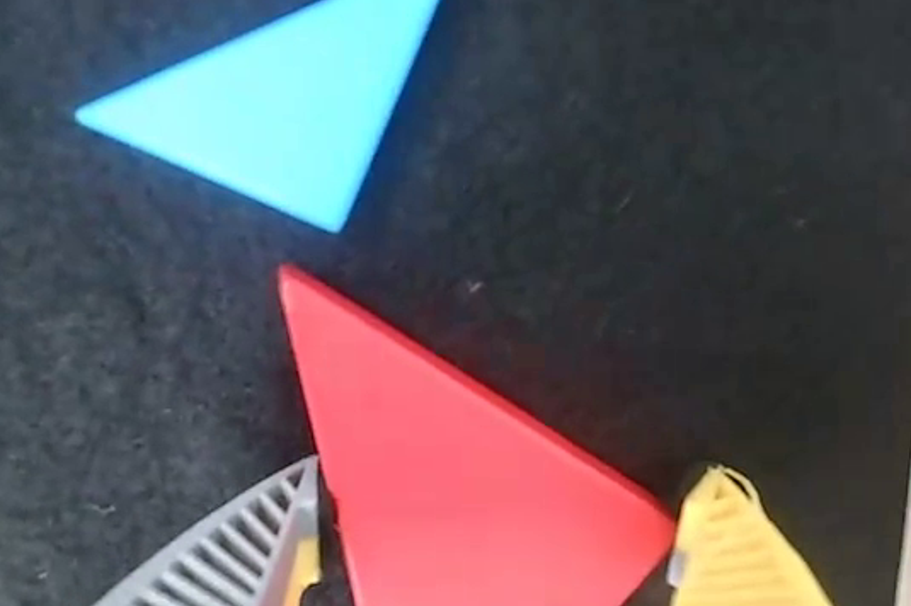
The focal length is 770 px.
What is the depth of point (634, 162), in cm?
9.6
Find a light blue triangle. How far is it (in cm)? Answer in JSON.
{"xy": [276, 114], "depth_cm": 8.7}
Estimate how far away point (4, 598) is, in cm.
12.1
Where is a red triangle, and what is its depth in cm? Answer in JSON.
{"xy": [496, 545], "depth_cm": 11.0}
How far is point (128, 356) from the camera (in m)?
0.11
